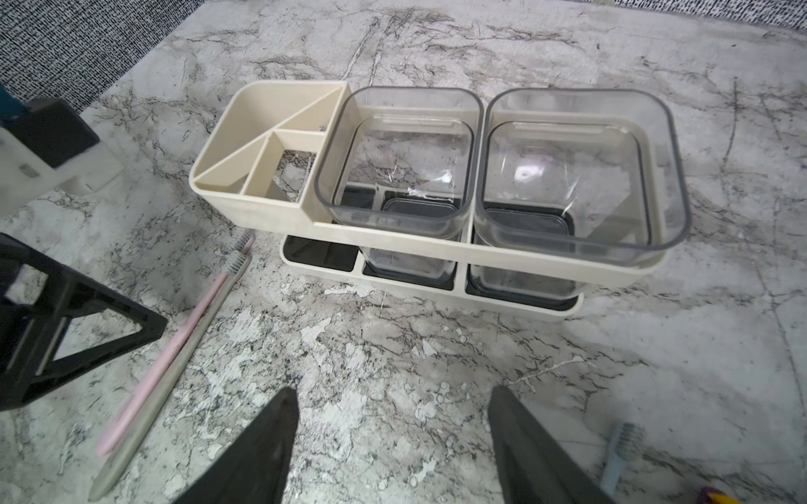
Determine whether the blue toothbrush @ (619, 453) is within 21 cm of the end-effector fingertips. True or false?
True
